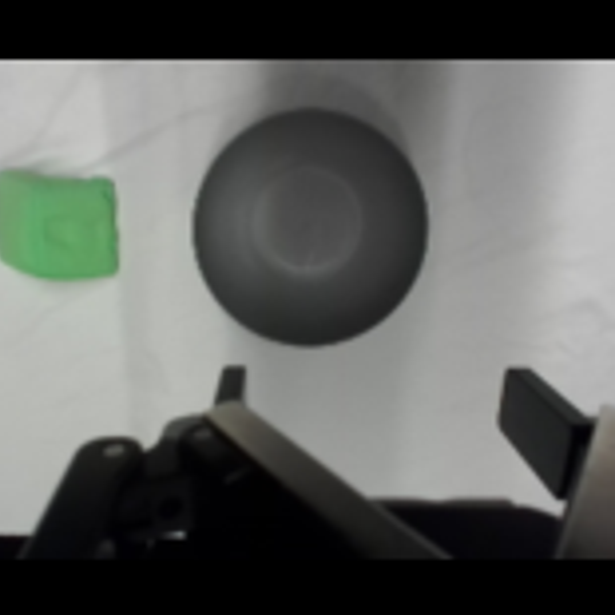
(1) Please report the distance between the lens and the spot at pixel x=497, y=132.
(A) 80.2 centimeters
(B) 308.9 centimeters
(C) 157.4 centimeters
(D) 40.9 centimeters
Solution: D
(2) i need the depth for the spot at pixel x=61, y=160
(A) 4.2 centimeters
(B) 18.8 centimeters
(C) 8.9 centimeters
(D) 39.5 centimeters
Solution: D
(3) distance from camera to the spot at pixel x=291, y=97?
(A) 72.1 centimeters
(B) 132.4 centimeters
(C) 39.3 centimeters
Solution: C
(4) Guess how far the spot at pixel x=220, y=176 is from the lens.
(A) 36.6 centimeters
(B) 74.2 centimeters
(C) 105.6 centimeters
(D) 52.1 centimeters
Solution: A
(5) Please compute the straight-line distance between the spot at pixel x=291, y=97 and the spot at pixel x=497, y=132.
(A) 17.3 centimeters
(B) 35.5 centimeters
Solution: A
